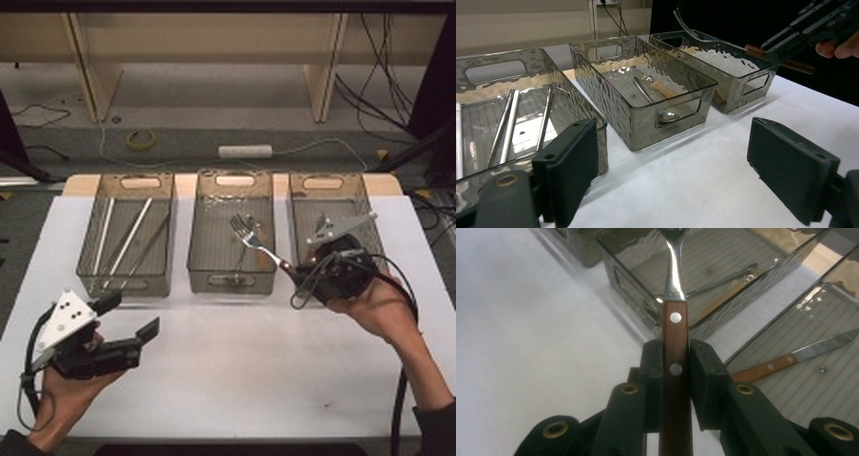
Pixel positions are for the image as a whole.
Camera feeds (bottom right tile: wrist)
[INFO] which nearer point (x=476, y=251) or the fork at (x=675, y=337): fork at (x=675, y=337)
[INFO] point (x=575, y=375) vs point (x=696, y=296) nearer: point (x=575, y=375)
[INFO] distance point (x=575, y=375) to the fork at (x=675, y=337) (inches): 7
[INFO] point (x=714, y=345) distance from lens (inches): 10
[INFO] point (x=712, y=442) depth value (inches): 8
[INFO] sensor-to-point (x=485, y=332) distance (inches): 10
